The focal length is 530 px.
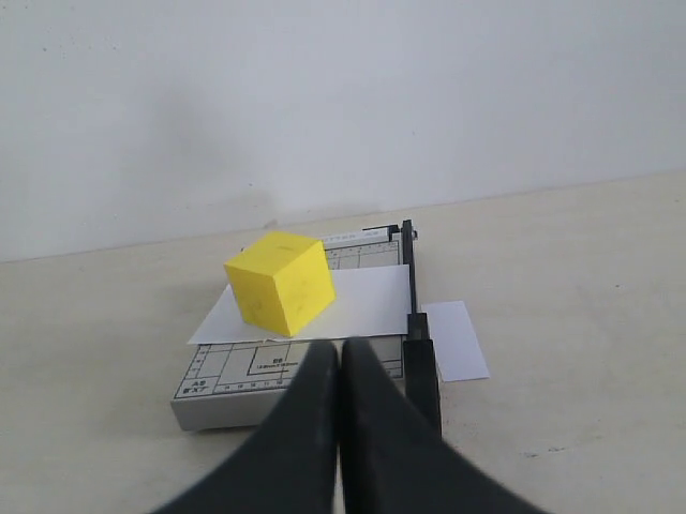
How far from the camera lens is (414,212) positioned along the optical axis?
690 millimetres

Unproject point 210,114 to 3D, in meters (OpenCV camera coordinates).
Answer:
(-0.166, -0.153, 0.673)

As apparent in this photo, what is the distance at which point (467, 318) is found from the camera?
47.3 centimetres

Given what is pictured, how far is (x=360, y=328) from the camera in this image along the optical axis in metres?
0.429

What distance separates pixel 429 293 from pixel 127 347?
12.24 inches

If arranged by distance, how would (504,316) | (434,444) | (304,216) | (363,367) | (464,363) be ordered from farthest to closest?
(304,216) → (504,316) → (464,363) → (363,367) → (434,444)

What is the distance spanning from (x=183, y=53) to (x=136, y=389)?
0.392 meters

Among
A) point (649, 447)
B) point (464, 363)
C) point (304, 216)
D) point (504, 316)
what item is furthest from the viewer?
point (304, 216)

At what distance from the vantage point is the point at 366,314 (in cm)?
44.4

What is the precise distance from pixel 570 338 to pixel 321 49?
41.2 cm

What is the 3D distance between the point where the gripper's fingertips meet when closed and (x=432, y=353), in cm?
22.5

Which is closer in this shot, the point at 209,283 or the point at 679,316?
the point at 679,316

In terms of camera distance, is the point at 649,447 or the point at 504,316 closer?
the point at 649,447

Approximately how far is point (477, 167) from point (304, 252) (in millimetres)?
328

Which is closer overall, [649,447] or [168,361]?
[649,447]

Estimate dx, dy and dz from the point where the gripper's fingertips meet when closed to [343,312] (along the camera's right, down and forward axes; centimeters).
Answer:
(0.2, 3.5, 33.4)

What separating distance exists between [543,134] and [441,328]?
310 mm

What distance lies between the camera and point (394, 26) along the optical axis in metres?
0.598

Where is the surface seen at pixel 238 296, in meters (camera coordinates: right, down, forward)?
(-0.089, 0.054, 0.456)

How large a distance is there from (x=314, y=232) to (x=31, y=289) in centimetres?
38.6

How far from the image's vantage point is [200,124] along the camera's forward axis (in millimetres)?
682

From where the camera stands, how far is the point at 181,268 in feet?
2.230

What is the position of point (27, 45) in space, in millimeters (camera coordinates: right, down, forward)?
(-386, -232, 655)

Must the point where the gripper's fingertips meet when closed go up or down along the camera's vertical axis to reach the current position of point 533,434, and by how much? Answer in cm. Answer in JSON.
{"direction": "down", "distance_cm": 10.1}

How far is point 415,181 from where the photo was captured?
689 mm

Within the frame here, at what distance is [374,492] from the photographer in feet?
0.212

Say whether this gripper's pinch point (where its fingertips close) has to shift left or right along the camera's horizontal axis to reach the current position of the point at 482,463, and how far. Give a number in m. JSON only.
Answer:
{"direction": "right", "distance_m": 0.091}
